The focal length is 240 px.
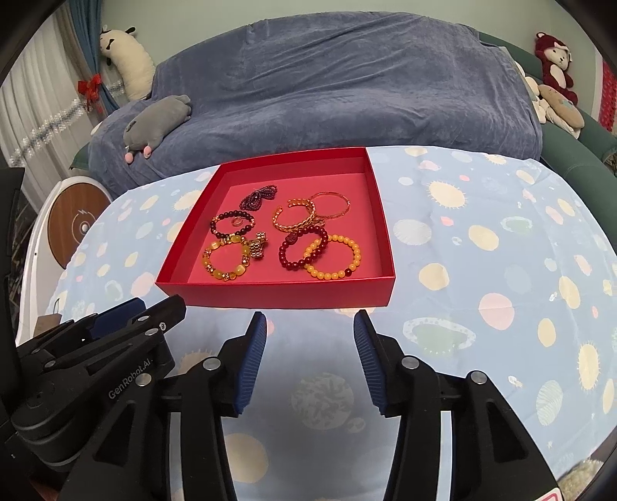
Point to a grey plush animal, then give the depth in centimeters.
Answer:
[156, 123], 83.6 centimeters

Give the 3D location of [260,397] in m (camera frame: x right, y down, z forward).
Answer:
(-0.043, 0.121, 0.181)

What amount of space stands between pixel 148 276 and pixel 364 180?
360 mm

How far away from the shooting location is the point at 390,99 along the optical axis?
30.25 inches

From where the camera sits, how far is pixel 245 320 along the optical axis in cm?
23.3

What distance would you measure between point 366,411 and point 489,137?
3.424 ft

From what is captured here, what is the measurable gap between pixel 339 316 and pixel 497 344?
0.542ft

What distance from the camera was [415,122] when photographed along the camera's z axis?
0.70m

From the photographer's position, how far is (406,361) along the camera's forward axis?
7.3 centimetres

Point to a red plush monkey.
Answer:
(555, 66)

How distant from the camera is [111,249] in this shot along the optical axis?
36.3 centimetres

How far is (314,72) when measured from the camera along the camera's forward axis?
0.89 metres

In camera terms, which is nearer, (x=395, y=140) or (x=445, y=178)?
(x=445, y=178)

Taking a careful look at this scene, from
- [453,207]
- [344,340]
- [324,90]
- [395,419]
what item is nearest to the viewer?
[395,419]

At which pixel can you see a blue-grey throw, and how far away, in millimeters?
[328,89], 893 millimeters

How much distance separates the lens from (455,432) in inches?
2.01

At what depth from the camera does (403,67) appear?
0.80 m

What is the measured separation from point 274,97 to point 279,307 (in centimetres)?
112.2

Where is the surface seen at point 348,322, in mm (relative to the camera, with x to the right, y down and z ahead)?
(36, 59, 216)

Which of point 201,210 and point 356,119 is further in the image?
point 356,119
